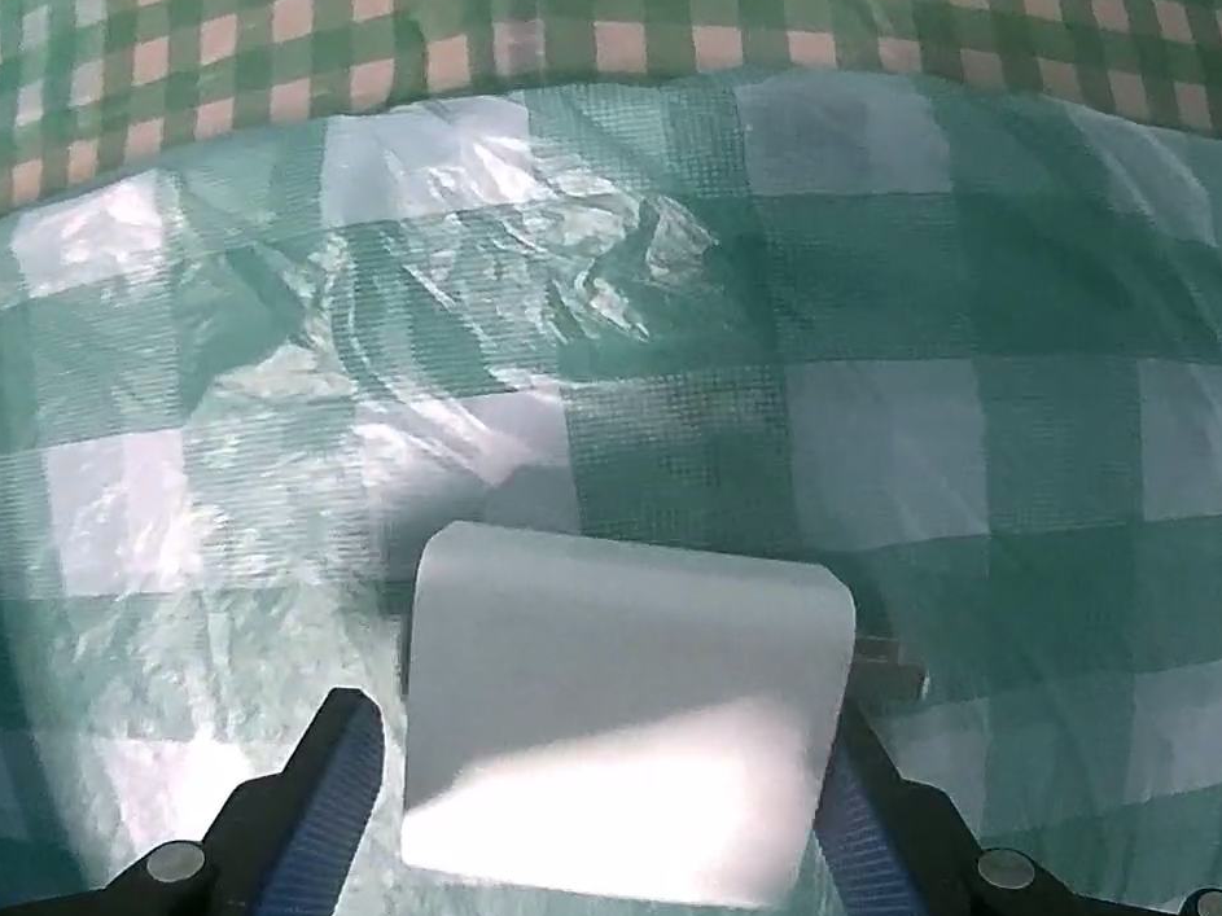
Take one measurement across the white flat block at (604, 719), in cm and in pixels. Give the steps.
Real size ≈ 5.8 cm
Edge pixels: (405, 694), (830, 748)
Apparent size = √((830 - 405)² + (748 - 694)²) = 428 px
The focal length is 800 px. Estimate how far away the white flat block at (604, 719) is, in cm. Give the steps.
Distance = focal length · real size / apparent size = 800 · 5.8 / 428 = 10.8 cm
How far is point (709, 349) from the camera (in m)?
0.121
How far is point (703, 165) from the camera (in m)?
0.117
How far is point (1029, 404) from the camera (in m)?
0.119
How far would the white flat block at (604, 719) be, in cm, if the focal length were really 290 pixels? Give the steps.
Distance = focal length · real size / apparent size = 290 · 5.8 / 428 = 3.9 cm
